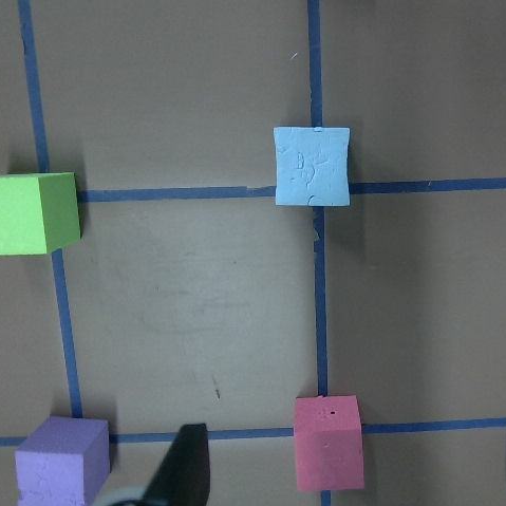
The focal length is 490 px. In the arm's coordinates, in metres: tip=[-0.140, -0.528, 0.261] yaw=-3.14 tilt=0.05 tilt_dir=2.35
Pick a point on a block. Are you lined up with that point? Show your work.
Block: pixel (310, 153)
Spot straight below the gripper: (321, 270)
Gap right in the image ≈ -0.009 m
Gap up in the image ≈ 0.103 m
Image right, in the arm's axes = (cos(yaw), sin(yaw)) = (cos(-3.14), sin(-3.14)) = (-1.000, -0.002)
Image up, in the arm's axes = (-sin(yaw), cos(yaw)) = (0.002, -1.000)
Move = gap right · image right + gap up · image up = -0.009 · (-1.000, -0.002) + 0.103 · (0.002, -1.000) = (0.009, -0.103) m
Goal = tip + move = (-0.140, -0.528) + (0.009, -0.103) = (-0.131, -0.631) m
Distance to move = √(0.009² + (-0.103)²) = 0.103 m
Lined up (within 0.02 m)? 0.103 ≥ 0.02, so no
